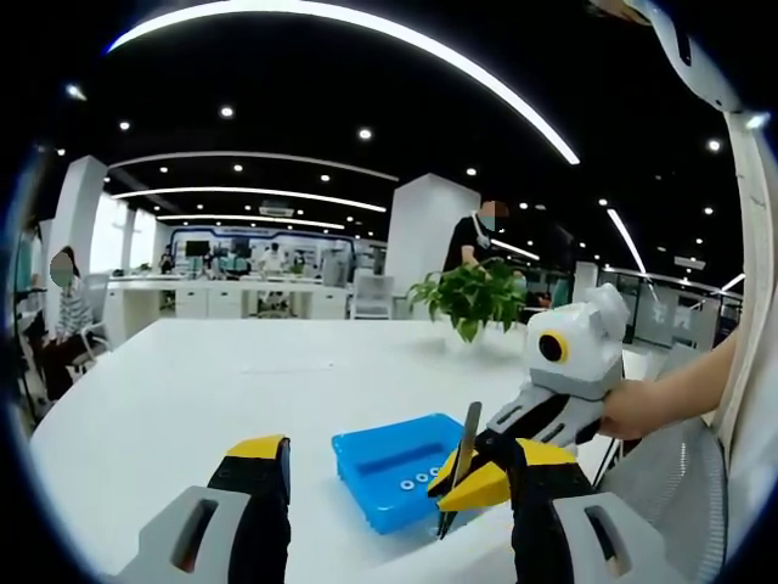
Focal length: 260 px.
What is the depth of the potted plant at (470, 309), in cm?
80.6
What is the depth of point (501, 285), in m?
0.748
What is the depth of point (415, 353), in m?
0.813
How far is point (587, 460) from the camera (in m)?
0.285
